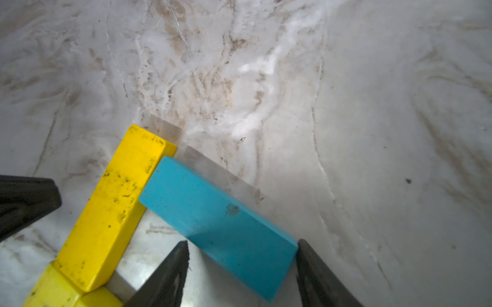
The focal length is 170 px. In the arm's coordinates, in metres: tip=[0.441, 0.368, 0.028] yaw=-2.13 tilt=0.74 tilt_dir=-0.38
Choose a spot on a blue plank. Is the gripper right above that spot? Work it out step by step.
Blue plank: at (213, 212)
Where the gripper would land: (243, 250)
Error right in the picture ≈ -0.016 m
Error up in the picture ≈ 0.020 m
Picture right, in the arm's axes = (cos(yaw), sin(yaw)) = (cos(-2.13), sin(-2.13)) = (-0.531, -0.848)
Picture up, in the arm's axes = (-sin(yaw), cos(yaw)) = (0.848, -0.531)
Move = error right · picture right + error up · picture up = -0.016 · (-0.531, -0.848) + 0.020 · (0.848, -0.531) = (0.025, 0.003) m
Goal = tip + move = (0.441, 0.368) + (0.025, 0.003) = (0.466, 0.371) m
Length of the move = √(0.025² + 0.003²) = 0.025 m
Lined up (within 0.02 m)? 0.025 ≥ 0.02, so no
